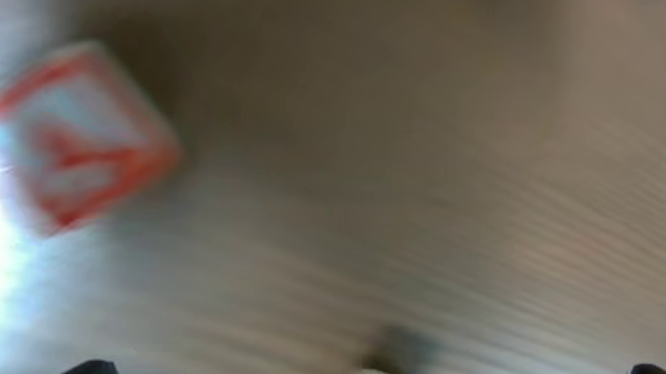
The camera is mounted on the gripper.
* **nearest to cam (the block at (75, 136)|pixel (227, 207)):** the block at (75, 136)
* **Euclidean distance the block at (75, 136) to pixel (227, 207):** 56 millimeters
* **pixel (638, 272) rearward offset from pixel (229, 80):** 91 millimeters
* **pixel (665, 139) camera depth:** 225 millimeters
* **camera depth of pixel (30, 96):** 112 millimeters
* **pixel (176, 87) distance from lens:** 150 millimeters
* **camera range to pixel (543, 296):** 227 millimeters
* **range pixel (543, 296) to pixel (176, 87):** 170 millimeters
